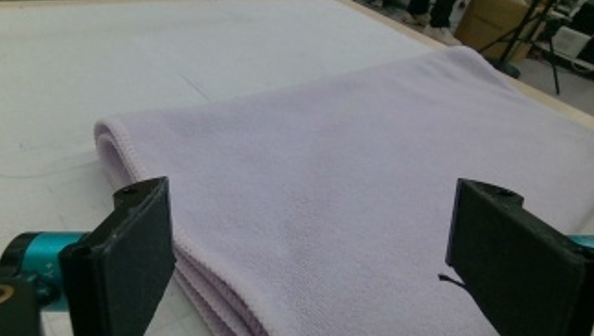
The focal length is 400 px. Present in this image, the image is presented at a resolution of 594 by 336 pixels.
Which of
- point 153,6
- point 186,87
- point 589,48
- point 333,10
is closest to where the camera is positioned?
point 186,87

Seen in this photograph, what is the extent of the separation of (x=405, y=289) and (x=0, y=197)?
192 mm

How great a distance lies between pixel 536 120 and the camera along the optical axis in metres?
0.38

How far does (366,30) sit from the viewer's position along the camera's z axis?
50.3cm

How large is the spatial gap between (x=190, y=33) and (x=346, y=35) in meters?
0.18

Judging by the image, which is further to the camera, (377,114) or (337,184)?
(377,114)

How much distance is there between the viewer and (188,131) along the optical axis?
0.22 metres

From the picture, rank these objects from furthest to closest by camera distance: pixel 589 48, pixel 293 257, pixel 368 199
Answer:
1. pixel 589 48
2. pixel 368 199
3. pixel 293 257

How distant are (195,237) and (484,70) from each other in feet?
1.28

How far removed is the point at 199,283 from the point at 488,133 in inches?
11.02

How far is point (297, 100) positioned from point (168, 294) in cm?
17.2

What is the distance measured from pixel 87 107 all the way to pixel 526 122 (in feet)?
1.19

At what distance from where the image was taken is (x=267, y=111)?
0.865 ft

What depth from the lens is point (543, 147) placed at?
1.112 ft

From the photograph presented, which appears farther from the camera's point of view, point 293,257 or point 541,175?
point 541,175

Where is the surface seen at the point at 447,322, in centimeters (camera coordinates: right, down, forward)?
(6.7, 6.9, 17.9)

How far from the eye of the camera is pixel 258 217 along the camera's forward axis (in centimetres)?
19.4

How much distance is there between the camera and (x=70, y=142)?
8.45 inches

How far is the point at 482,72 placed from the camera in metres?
0.44

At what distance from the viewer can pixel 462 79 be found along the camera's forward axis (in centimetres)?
41.8

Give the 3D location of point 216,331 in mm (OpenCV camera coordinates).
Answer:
(-31, 62, 147)

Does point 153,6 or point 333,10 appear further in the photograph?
point 333,10

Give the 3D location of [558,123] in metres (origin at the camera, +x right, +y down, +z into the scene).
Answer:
(0.240, -0.040, 0.383)
